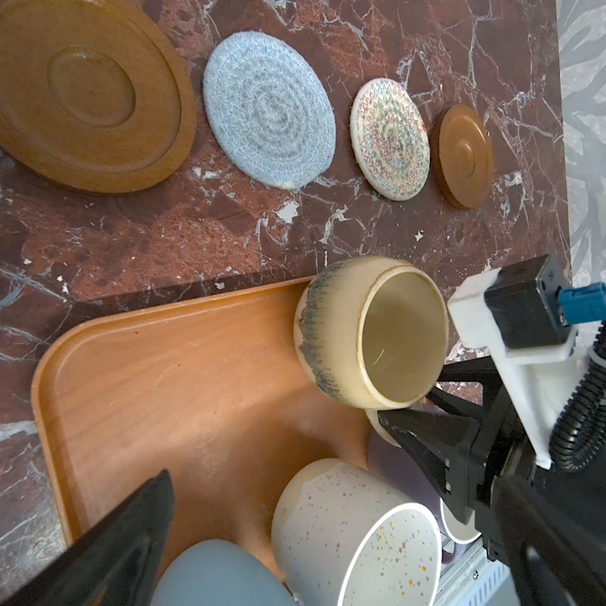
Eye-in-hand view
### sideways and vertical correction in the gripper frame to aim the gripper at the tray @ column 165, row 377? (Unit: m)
left by 0.10 and down by 0.05

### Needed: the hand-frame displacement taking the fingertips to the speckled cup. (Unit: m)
right by 0.00, down by 0.11 and forward by 0.06

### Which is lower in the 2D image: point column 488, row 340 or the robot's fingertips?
the robot's fingertips

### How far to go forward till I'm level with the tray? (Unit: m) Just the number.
0.11

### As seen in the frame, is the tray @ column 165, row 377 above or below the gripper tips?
above

